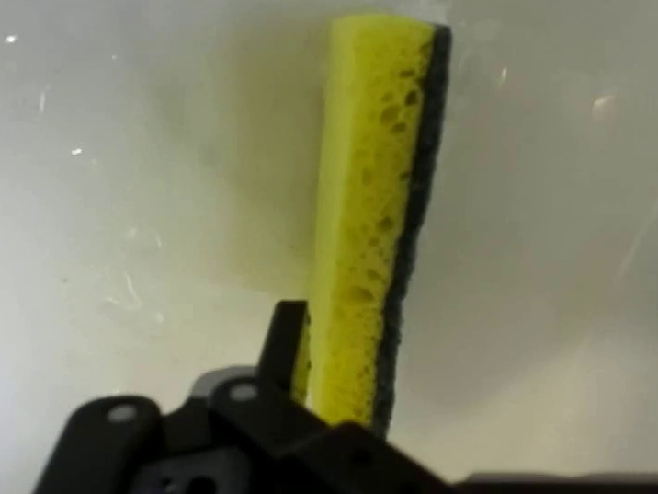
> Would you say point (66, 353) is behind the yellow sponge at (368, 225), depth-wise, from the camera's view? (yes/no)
yes
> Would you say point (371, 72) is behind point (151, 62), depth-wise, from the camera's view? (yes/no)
no
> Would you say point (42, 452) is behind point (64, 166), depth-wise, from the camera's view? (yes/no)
yes
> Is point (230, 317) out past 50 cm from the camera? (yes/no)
no
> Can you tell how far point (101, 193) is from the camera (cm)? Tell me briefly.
It's 22.5 cm away.
